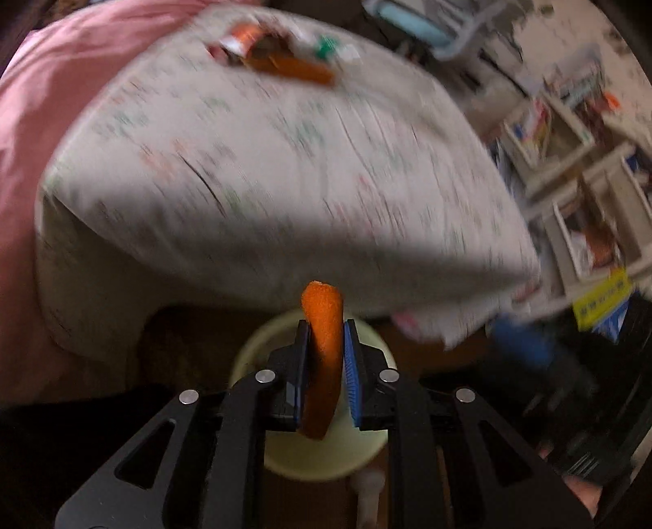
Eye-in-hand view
Checking the point at (296,59) against the point at (474,104), the farther from the camera turns out to be the point at (474,104).
Checking the orange snack packet at (291,69) against the point at (382,81), the farther from the camera turns out to be the point at (382,81).
Checking the point at (201,250) against the point at (364,121), the farther from the camera turns out to be the point at (364,121).
Checking the point at (253,229) against the point at (184,284), the farther from the camera turns out to be the point at (184,284).
The segment joining the orange snack packet at (291,69) and the point at (474,104) has a length of 865 mm.
